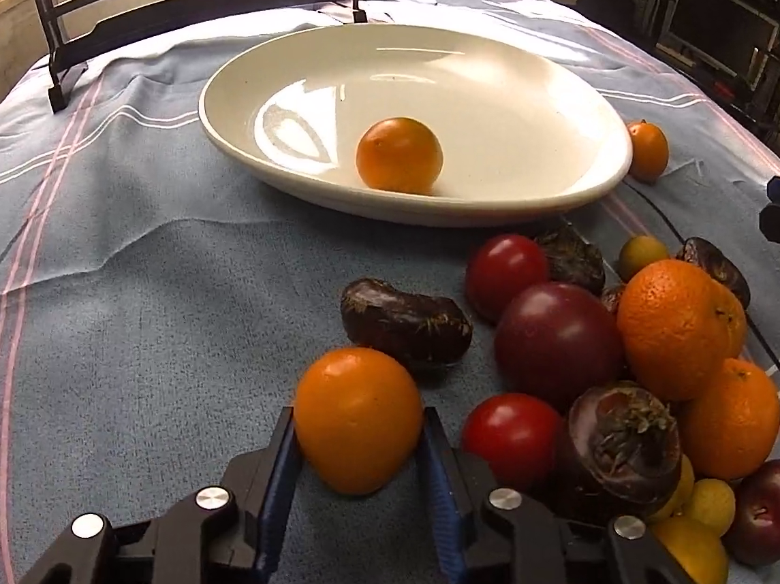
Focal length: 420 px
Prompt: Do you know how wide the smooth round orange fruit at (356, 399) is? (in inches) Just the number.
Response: 1.4

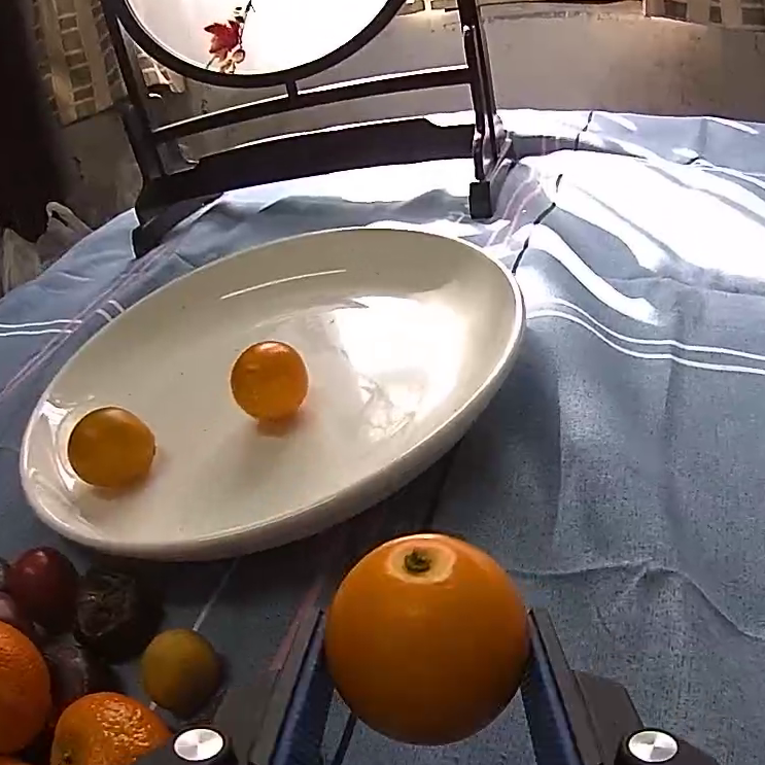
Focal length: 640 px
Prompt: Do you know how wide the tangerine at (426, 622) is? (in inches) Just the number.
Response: 1.3

